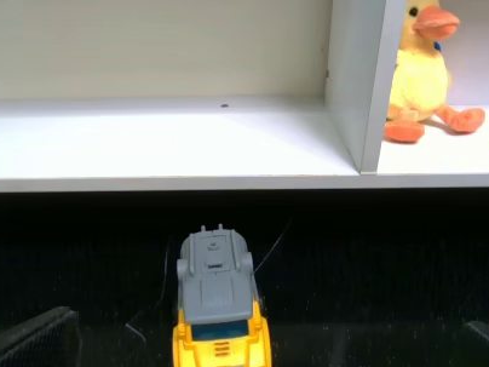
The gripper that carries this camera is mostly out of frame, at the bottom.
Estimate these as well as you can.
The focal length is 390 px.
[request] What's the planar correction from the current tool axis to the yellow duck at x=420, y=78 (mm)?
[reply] It's 132mm to the right and 32mm up.
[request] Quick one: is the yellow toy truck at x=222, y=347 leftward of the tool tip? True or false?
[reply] true
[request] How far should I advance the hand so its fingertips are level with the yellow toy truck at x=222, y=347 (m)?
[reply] 0.090m forward.
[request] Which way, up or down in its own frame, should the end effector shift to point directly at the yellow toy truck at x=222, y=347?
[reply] Move the gripper down.
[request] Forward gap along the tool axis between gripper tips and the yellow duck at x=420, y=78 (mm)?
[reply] Approximately 296mm.
